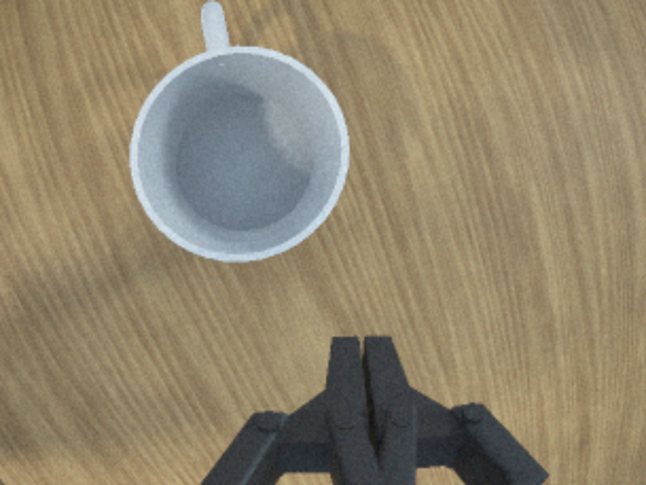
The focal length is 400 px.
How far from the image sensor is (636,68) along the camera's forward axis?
10.50 inches

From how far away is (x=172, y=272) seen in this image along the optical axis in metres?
0.229

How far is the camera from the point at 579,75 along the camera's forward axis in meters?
0.257

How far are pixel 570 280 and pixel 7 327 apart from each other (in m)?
0.427

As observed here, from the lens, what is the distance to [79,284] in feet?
0.717

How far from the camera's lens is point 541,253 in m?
0.272

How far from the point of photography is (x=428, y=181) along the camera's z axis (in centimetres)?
24.8

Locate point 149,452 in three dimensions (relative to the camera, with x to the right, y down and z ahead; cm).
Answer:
(-12.7, 14.9, 24.2)

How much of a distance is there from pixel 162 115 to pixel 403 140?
14.5cm

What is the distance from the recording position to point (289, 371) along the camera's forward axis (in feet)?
0.823

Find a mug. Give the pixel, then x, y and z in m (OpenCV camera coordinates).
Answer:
(238,151), at (-0.048, -0.053, 0.222)

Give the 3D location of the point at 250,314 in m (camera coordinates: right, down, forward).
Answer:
(-0.045, 0.044, 0.241)

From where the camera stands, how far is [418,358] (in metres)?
0.266
